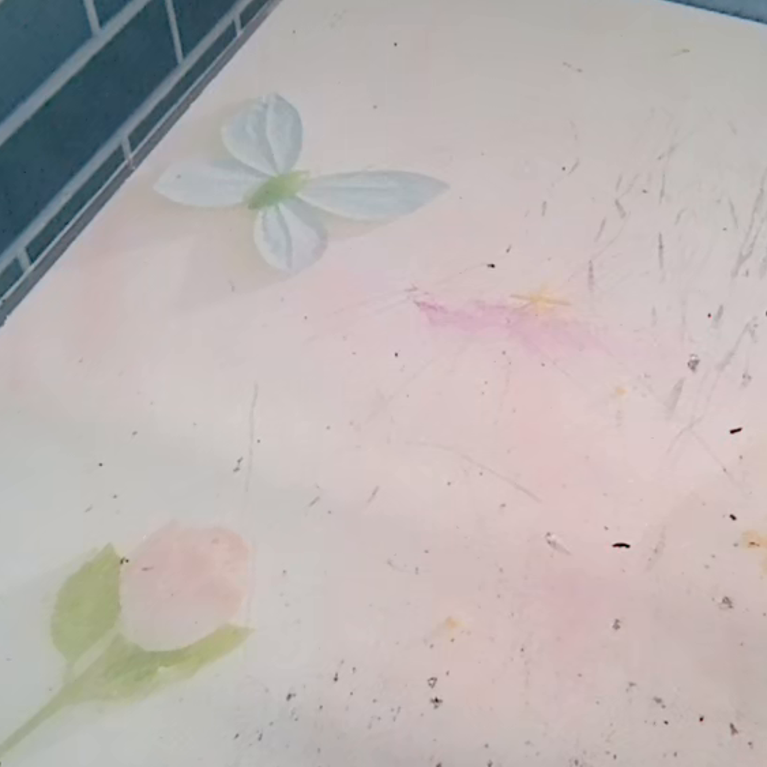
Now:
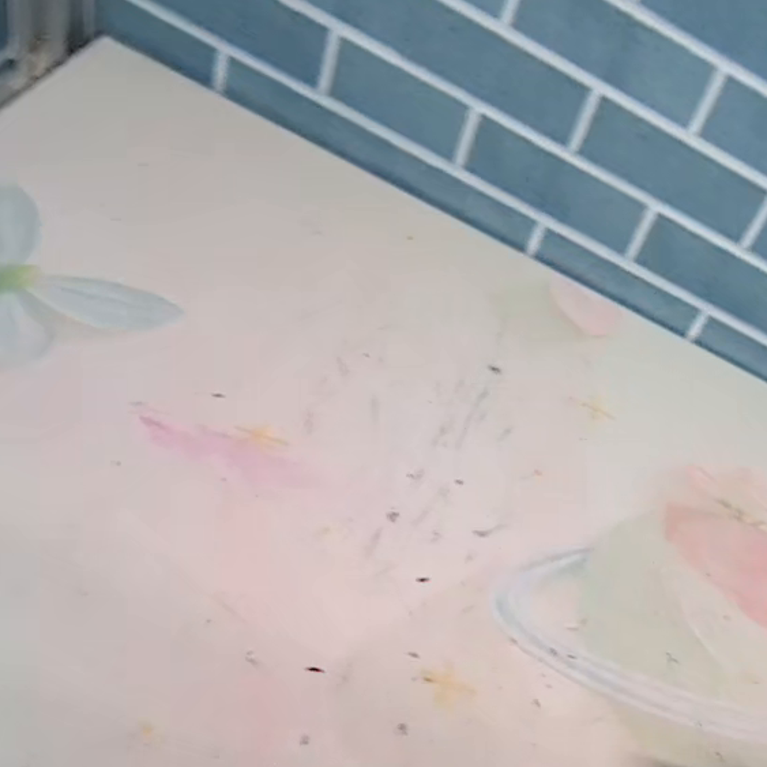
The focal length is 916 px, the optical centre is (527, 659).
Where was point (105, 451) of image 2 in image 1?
[384, 344]
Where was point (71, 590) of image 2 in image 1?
[365, 489]
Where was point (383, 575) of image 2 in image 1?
[687, 432]
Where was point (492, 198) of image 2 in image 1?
out of view
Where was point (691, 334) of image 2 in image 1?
out of view
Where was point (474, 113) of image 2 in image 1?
out of view
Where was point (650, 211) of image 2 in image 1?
out of view
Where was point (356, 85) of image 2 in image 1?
out of view
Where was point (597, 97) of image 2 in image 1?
out of view
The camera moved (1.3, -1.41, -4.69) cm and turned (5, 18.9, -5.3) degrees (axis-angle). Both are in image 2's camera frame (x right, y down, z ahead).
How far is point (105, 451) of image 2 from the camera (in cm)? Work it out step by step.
In image 1: (384, 344)
Lens distortion: small, but non-square pixels can throw off triangulation
Depth ~ 37.6 cm
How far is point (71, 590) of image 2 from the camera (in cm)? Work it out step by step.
In image 1: (365, 489)
Lens distortion: small, but non-square pixels can throw off triangulation
Depth ~ 33.5 cm
